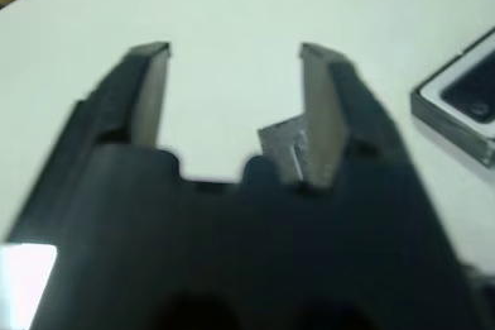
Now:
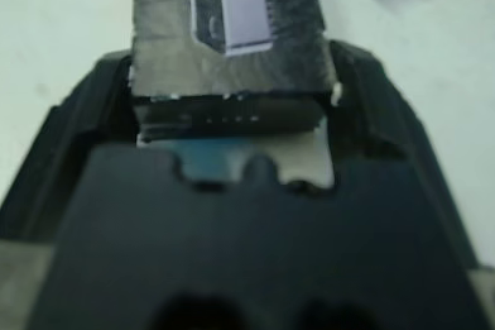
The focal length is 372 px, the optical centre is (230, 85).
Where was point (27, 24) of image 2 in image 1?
hidden
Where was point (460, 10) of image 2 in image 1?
out of view
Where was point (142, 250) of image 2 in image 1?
on the gripper
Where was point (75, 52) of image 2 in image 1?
hidden
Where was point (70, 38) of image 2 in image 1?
hidden
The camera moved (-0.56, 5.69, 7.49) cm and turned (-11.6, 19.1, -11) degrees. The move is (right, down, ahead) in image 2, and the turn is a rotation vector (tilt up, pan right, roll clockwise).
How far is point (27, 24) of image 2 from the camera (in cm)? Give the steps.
Same point in image 1: hidden, so can't triangulate
Depth by eye ~ 13.7 cm
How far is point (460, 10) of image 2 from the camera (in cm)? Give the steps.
Same point in image 1: out of view, so can't triangulate
Depth by eye ~ 14.3 cm
